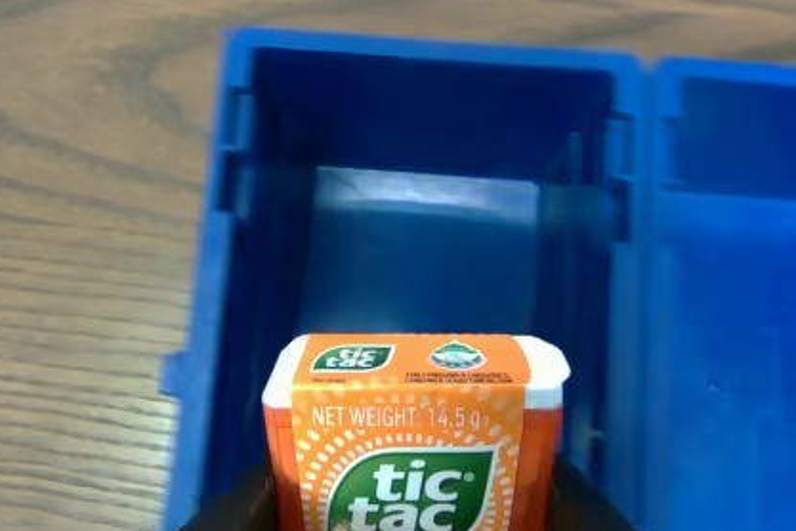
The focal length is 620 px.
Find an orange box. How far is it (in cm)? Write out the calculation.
Location: (411, 417)
Endpoints: (275, 467), (550, 467)
Span in pixels = 550 - 275 = 275 px
Real span ≈ 3.2 cm
Distance = focal length * real span / span in pixels = 620 * 3.2 / 275 = 7.2 cm
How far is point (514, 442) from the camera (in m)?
0.07
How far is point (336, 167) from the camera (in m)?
0.22
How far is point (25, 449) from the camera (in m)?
0.21
